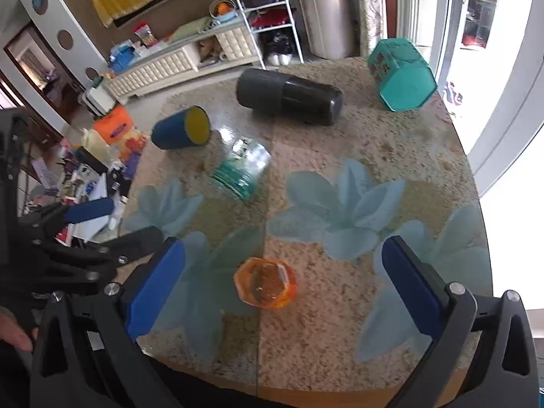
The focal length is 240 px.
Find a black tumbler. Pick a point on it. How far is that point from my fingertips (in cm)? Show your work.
Where the fingertips would meet: at (287, 235), depth ≈ 12.9 cm
Black tumbler: at (271, 92), depth ≈ 36.2 cm
Ahead = object depth - fingertip depth = 36.2 - 12.9 = 23.3 cm
Right of the fingertips ≈ -2.4 cm
Down from the fingertips ≈ -16.1 cm
Distance = sqrt(ahead^2 + right^2 + down^2) = sqrt(23.3^2 + (-2.4)^2 + (-16.1)^2) = 28.4 cm
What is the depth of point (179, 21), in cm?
165.7
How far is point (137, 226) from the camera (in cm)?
38.3
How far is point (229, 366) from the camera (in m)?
0.23
